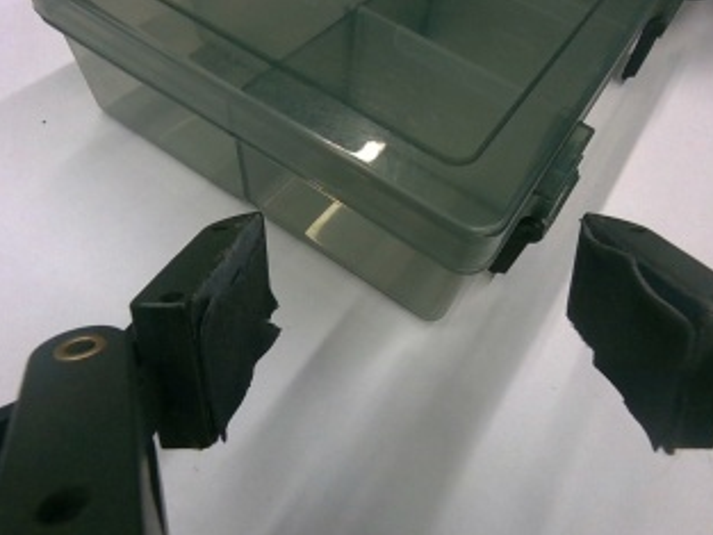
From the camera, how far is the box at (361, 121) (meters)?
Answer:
0.105 m from the camera.
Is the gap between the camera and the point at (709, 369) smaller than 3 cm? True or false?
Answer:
False.
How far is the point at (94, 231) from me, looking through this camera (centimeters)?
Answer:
The camera is 13.9 cm from the point at (94, 231).
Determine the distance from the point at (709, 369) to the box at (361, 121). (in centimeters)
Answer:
Roughly 7.7 cm in a straight line.
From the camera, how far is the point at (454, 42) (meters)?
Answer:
Roughly 0.172 m.
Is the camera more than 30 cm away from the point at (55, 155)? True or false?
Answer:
False.
